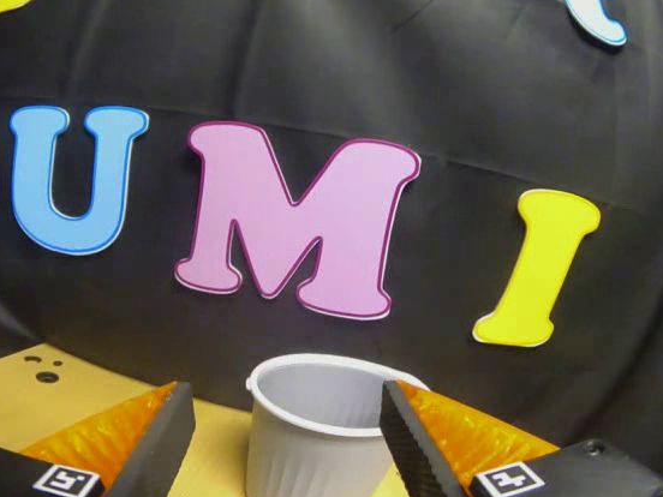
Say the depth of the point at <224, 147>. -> 56.6 centimeters
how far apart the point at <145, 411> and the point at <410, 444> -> 9.2 centimeters
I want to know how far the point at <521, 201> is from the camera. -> 56.2 centimeters
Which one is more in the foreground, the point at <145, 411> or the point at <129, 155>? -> the point at <145, 411>
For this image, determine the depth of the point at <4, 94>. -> 56.1 centimeters
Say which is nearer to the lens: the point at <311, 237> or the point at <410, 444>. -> the point at <410, 444>
